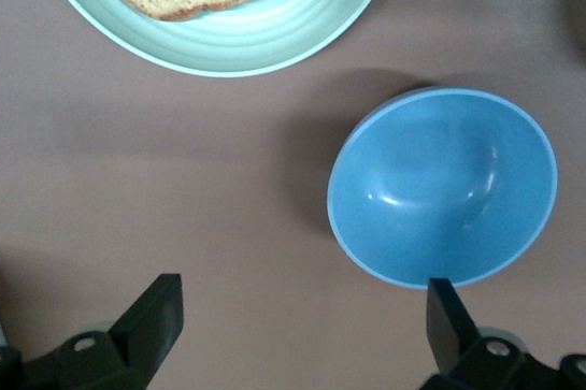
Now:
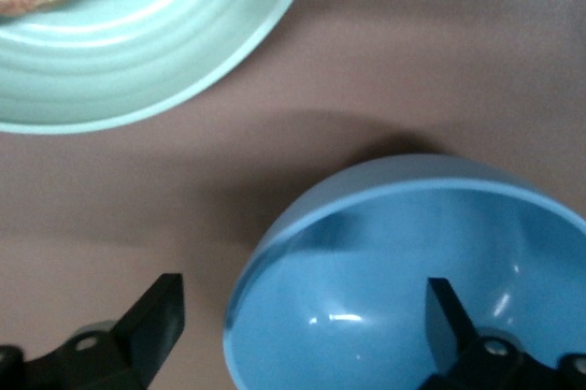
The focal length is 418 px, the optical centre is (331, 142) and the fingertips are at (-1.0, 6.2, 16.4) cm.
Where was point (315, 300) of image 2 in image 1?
[373, 185]
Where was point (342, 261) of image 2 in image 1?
[387, 162]
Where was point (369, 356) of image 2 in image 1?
[405, 226]
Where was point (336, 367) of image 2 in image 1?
[386, 231]
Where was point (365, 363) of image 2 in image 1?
[402, 231]
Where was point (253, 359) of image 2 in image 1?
[340, 215]
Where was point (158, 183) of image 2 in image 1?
[272, 116]
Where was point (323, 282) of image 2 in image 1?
[377, 174]
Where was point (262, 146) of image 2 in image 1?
[340, 92]
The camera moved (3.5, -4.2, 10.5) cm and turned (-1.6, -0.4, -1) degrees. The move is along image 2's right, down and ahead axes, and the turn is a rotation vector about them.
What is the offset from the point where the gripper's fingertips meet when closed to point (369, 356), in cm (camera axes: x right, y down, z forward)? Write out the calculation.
Same point in image 1: (405, 226)
Lens distortion: small
With the camera's turn undone = (405, 226) rotated by (1.6, 0.4, 1) degrees = (406, 215)
Shift in y = 215 - 356 = -141 px
Pixels from centre = 215 - 142 = 73 px
Depth = (focal length × move down - pixels from centre × move ahead) / shift = (418 × (-4.2) - 73 × 10.5) / (-141) = (-1755.6 - 766.5) / (-141) = -2522.1 / (-141) = 17.9 cm
Right of the camera = (x - centre x) × depth / focal length = (369 - 331) × 17.9 / 418 = 1.6 cm
Down from the camera = (y - centre y) × depth / focal length = (356 - 142) × 17.9 / 418 = 9.2 cm
From the fingertips = (right, down, depth) - fingertips = (1.6, 9.2, 17.9) - (-1.0, 6.2, 16.4) = (2.6, 3.0, 1.5) cm
Is that point where the fingertips would close? no
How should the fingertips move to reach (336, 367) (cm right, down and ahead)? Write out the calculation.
Same point in image 1: (386, 231)
Lens distortion: small
With the camera's turn undone = (386, 231) rotated by (1.6, 0.4, 1) degrees = (387, 220)
Shift in y = 220 - 367 = -147 px
Pixels from centre = 220 - 142 = 78 px
Depth = (focal length × move down - pixels from centre × move ahead) / shift = (418 × (-4.2) - 78 × 10.5) / (-147) = (-1755.6 - 819) / (-147) = -2574.6 / (-147) = 17.5 cm
Right of the camera = (x - centre x) × depth / focal length = (336 - 331) × 17.5 / 418 = 0.2 cm
Down from the camera = (y - centre y) × depth / focal length = (367 - 142) × 17.5 / 418 = 9.4 cm
From the fingertips = (right, down, depth) - fingertips = (0.2, 9.4, 17.5) - (-1.0, 6.2, 16.4) = (1.2, 3.2, 1.1) cm
Is that point where the fingertips would close? no
